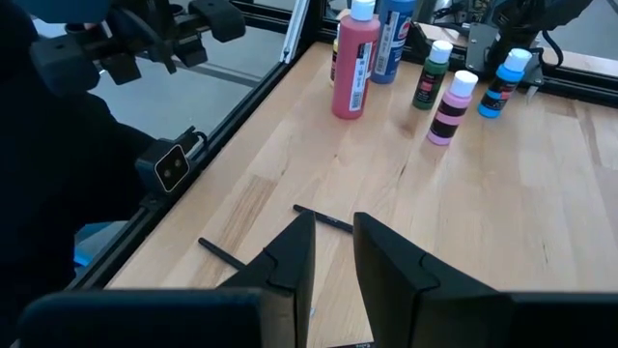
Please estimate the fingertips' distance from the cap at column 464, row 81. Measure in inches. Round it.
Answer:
13 inches
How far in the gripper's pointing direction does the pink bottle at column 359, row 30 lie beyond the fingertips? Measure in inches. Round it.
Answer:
12 inches
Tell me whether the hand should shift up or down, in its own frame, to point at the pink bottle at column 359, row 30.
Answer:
up
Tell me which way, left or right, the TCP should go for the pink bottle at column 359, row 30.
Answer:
right
